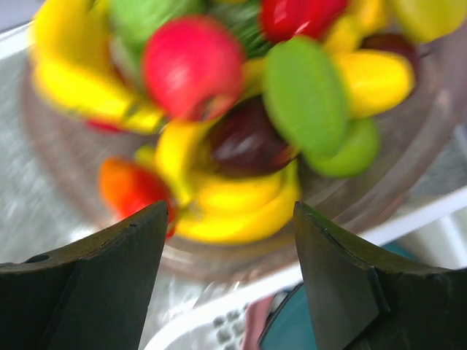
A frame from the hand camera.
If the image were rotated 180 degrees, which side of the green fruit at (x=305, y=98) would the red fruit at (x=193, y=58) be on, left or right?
right
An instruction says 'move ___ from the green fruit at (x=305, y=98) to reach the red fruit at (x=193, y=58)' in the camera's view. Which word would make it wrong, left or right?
right
